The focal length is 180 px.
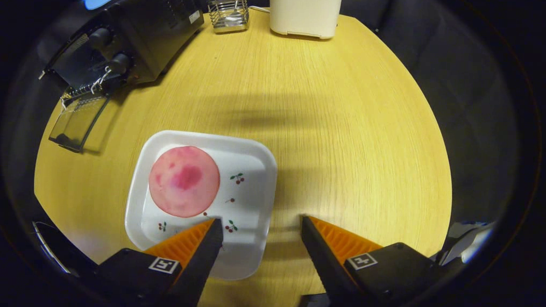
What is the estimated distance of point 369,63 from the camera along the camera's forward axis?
9.44 inches

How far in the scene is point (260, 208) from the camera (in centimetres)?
15.7

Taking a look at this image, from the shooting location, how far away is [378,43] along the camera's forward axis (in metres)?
0.279

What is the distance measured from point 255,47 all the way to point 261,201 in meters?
0.277

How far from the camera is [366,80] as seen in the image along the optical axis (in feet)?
0.727

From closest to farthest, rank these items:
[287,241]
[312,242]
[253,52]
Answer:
[312,242]
[287,241]
[253,52]

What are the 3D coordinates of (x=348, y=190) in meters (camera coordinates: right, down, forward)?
(0.076, 0.043, 0.164)

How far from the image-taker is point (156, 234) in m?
0.141

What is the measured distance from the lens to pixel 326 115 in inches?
7.71

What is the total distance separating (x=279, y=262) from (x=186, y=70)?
32.7 cm

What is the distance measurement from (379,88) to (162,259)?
0.324 m

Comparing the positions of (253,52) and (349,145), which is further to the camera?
(253,52)

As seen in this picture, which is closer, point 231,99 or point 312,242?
point 312,242

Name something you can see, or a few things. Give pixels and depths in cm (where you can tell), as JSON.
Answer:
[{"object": "wooden table", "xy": [344, 111], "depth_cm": 19.9}, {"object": "white toaster", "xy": [305, 6]}, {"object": "toaster oven", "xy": [139, 36]}, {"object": "white plate", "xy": [252, 165], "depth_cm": 17.3}, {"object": "food", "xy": [184, 181], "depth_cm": 16.3}, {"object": "wire utensil holder", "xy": [228, 12]}]

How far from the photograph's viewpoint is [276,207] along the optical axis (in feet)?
0.522

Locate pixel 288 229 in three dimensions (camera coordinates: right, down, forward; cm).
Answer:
(1.5, 8.1, 15.1)

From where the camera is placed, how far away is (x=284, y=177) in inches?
6.69

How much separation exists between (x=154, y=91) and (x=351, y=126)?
29.3 centimetres
